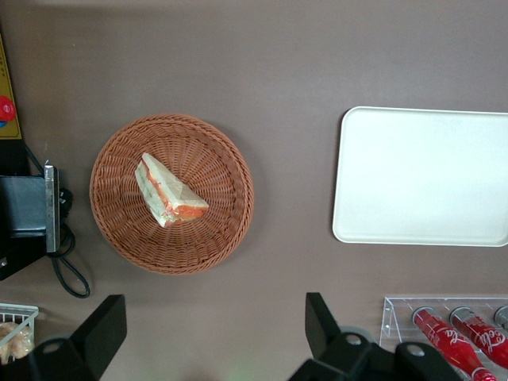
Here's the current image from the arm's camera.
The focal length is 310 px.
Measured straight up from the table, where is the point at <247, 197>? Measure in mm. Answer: 56
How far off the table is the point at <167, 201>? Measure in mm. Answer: 122
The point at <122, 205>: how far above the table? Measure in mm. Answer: 16
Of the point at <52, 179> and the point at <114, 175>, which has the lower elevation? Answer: point at <114, 175>
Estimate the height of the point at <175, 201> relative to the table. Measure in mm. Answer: 126
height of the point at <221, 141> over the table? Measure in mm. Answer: 59
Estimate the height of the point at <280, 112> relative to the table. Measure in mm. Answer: 0
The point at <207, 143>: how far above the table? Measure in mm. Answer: 22
